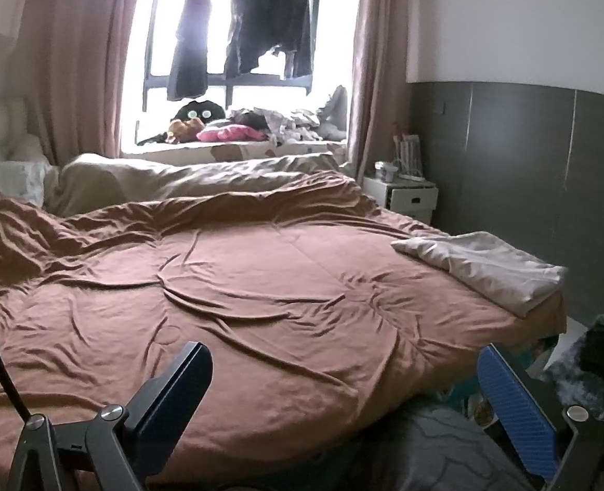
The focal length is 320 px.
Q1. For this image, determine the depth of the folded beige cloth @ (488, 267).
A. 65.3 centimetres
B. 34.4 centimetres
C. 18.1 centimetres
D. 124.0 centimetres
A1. A

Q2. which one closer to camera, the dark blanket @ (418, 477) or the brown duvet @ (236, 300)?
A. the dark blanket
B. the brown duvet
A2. A

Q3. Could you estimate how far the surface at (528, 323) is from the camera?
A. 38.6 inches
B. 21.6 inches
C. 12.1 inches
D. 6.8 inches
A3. B

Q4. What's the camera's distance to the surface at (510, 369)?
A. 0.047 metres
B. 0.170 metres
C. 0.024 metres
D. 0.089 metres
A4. D

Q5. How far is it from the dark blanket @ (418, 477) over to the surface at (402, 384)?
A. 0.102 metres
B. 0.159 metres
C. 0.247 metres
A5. B

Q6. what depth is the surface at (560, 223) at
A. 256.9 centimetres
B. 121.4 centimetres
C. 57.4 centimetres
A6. B

